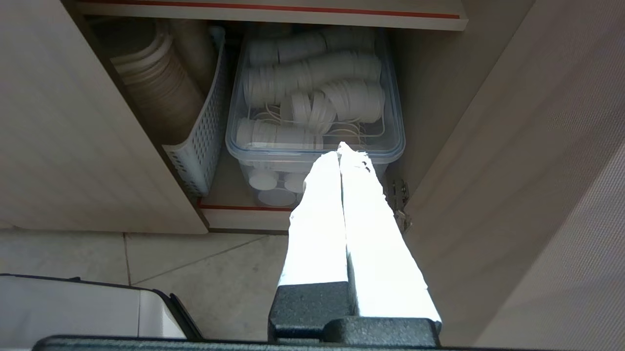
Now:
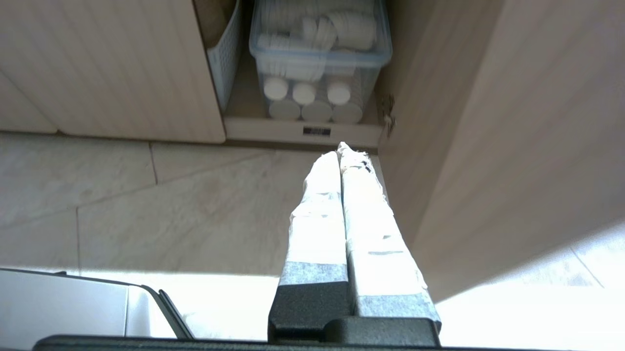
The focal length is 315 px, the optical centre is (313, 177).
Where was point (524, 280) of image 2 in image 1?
out of view
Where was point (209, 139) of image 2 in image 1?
[189, 231]
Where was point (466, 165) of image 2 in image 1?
out of view
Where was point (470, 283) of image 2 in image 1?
out of view
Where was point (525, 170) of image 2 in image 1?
out of view
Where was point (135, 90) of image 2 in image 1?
[92, 195]
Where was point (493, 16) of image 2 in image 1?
[576, 208]
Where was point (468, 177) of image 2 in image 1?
out of view
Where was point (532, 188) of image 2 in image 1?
out of view
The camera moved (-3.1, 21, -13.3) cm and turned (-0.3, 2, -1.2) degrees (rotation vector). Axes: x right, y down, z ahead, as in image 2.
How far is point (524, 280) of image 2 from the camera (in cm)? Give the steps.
Same point in image 1: out of view, so can't triangulate
Estimated depth ≈ 74.7 cm
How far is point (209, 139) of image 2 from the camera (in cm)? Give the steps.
Same point in image 1: (189, 231)
Lens distortion: small
Corrected for the turn = (189, 231) rotated by (0.3, -2, 1.2) degrees = (175, 227)
Shift in y = 227 - 139 = 88 px
Pixels from centre = 227 - 177 = 50 px
Depth = (focal length * move down - pixels from centre * move ahead) / shift = (315 * 21 - 50 * (-13.3)) / 88 = (6615 - (-665)) / 88 = 7280 / 88 = 82.7 cm
